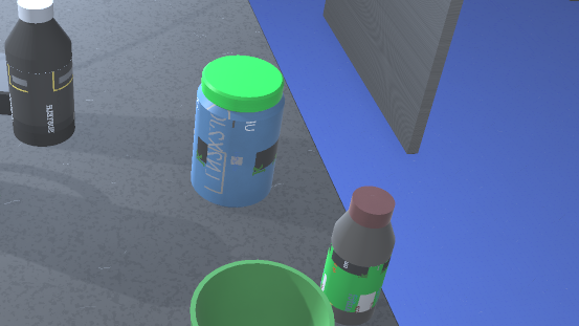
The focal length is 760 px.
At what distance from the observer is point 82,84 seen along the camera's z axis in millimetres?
787

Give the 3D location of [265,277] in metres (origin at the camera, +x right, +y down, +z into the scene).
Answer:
(-0.015, 0.070, 0.468)

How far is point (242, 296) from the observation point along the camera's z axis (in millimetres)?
474

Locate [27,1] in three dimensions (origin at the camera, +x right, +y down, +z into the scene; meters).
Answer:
(-0.224, -0.138, 0.636)

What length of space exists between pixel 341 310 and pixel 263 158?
0.143 metres

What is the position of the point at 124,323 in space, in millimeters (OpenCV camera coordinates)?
(-121, 117, 554)

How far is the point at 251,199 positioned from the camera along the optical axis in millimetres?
662

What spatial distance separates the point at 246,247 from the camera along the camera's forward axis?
633 millimetres

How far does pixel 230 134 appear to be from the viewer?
61.3 centimetres

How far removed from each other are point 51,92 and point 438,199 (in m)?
1.630

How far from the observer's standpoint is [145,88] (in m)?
0.796

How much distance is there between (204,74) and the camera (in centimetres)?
61.4

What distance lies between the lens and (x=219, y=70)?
622 millimetres

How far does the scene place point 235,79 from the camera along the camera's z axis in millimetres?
615
